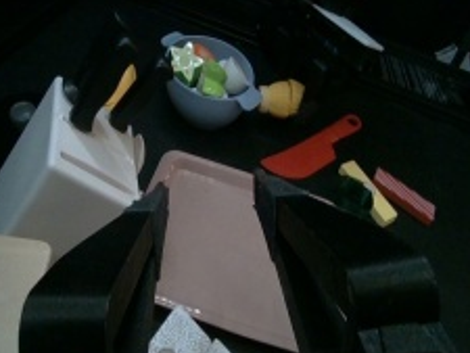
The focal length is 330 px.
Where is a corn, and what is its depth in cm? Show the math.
Pixel: (285, 92)
Opposite edges: (262, 99), (301, 99)
Size in the image = 301 - 262 = 39 px
Actual size ≈ 5.5 cm
Depth = focal length · actual size / size in the image = 330 · 5.5 / 39 = 46.5 cm
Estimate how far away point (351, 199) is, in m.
0.419
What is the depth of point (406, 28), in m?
0.785
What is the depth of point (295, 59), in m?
0.443
